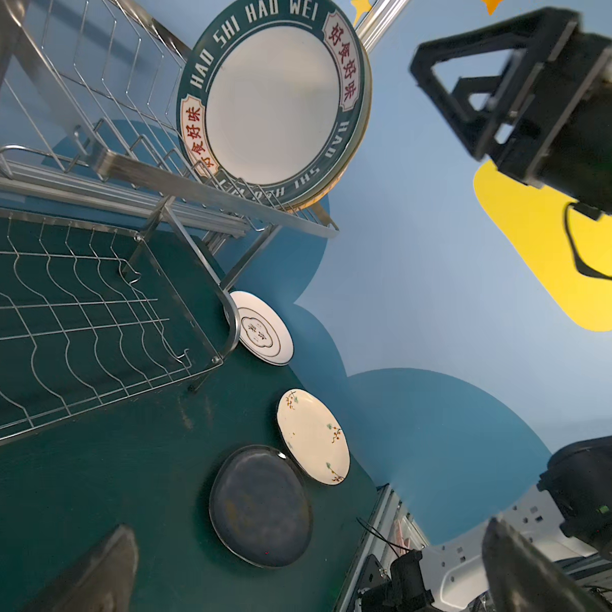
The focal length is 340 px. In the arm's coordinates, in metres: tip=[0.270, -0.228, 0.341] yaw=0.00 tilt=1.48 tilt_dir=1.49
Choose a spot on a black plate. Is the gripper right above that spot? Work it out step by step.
Black plate: at (260, 511)
Going straight down, the gripper lands: below the picture
Gap right in the picture: about 0.203 m
Gap up in the picture: about 0.238 m
Picture right, in the arm's axes = (cos(yaw), sin(yaw)) = (cos(0.00), sin(0.00)) = (1.000, 0.000)
Picture up, in the arm's axes = (-sin(yaw), cos(yaw)) = (0.000, 1.000)
Move = gap right * picture right + gap up * picture up = 0.203 * (1.000, 0.000) + 0.238 * (0.000, 1.000) = (0.203, 0.238) m
New position = tip + move = (0.270, -0.228) + (0.203, 0.238) = (0.473, 0.010) m
Length of the move = sqrt(0.203^2 + 0.238^2) = 0.313 m
Lined up (within 0.02 m)? 0.313 >= 0.02, so no
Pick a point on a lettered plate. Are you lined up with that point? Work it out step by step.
Lettered plate: at (274, 92)
Going straight down, the gripper lands: below the picture
Gap right in the picture: about -0.089 m
Gap up in the picture: about 0.382 m
Picture right, in the arm's axes = (cos(yaw), sin(yaw)) = (cos(0.00), sin(0.00)) = (1.000, 0.000)
Picture up, in the arm's axes = (-sin(yaw), cos(yaw)) = (0.000, 1.000)
Move = gap right * picture right + gap up * picture up = -0.089 * (1.000, 0.000) + 0.382 * (0.000, 1.000) = (-0.089, 0.382) m
New position = tip + move = (0.270, -0.228) + (-0.089, 0.382) = (0.181, 0.154) m
Length of the move = sqrt((-0.089)^2 + 0.382^2) = 0.392 m
Lined up (within 0.02 m)? 0.392 >= 0.02, so no
